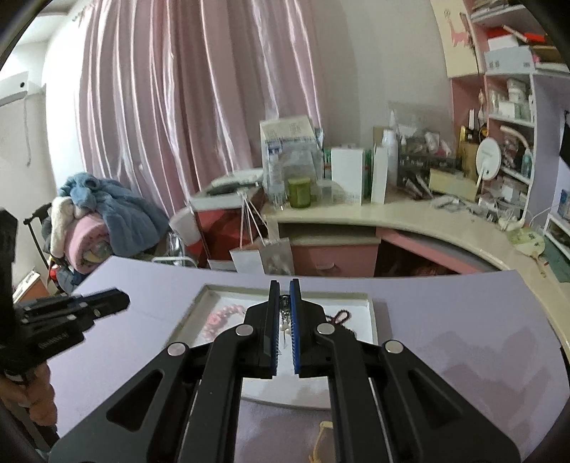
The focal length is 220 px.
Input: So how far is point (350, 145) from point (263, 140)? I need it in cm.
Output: Around 43.6 cm
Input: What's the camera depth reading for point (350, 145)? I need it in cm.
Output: Around 95.7 cm
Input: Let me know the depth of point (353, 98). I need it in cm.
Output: Around 83.7 cm
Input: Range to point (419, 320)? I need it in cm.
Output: Around 28.5 cm
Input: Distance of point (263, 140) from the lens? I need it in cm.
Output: Around 77.5 cm
